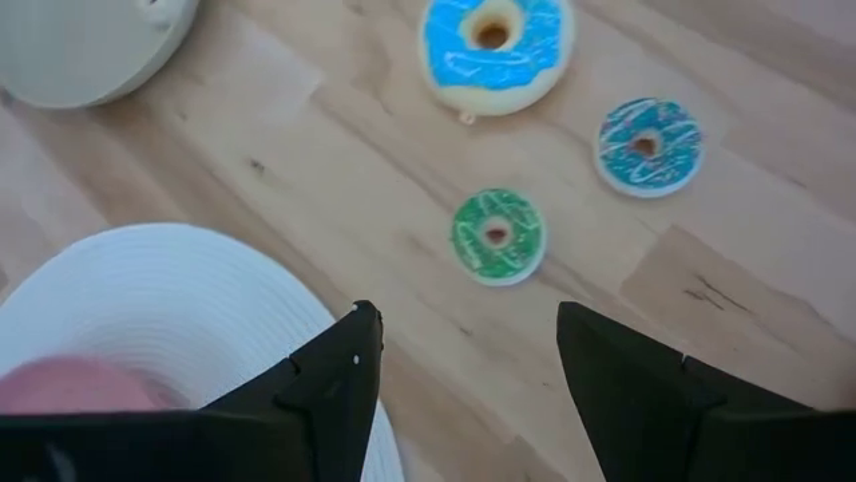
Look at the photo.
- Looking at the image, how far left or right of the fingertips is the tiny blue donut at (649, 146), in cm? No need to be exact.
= right by 10
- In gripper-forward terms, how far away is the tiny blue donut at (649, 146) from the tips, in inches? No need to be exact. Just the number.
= 5
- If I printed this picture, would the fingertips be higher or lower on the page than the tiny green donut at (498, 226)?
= lower
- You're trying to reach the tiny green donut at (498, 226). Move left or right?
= right
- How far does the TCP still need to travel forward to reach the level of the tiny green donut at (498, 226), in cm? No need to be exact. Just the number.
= 11
